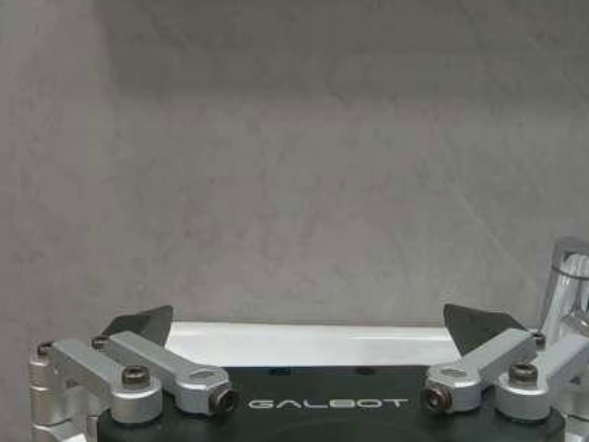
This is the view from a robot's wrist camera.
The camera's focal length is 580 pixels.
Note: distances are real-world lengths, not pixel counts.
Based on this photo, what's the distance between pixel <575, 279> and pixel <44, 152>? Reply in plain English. About 52.4 centimetres, straight-line.
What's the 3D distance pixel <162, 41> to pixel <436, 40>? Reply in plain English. The distance is about 26.9 centimetres.
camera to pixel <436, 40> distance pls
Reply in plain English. About 56.5 centimetres from the camera.
